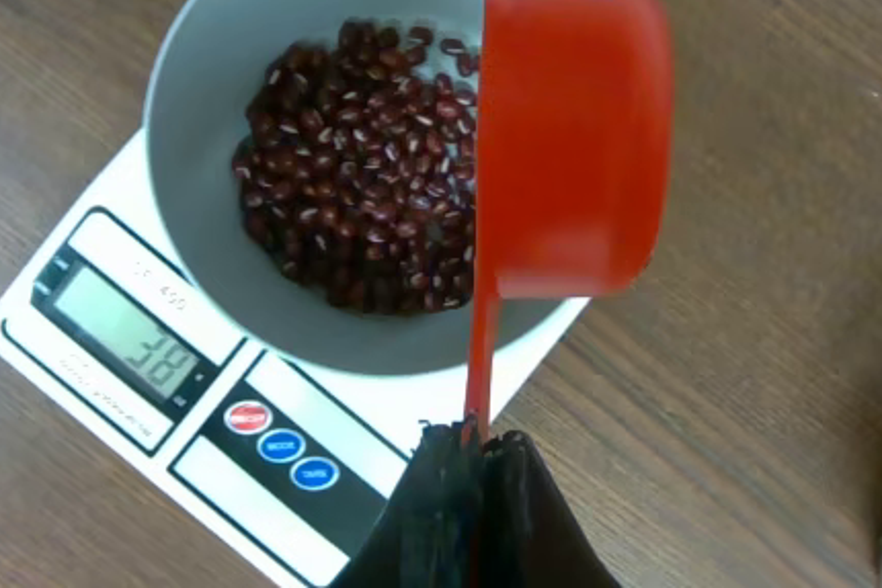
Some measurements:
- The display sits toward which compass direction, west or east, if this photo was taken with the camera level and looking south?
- East
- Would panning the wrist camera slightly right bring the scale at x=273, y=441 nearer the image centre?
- No
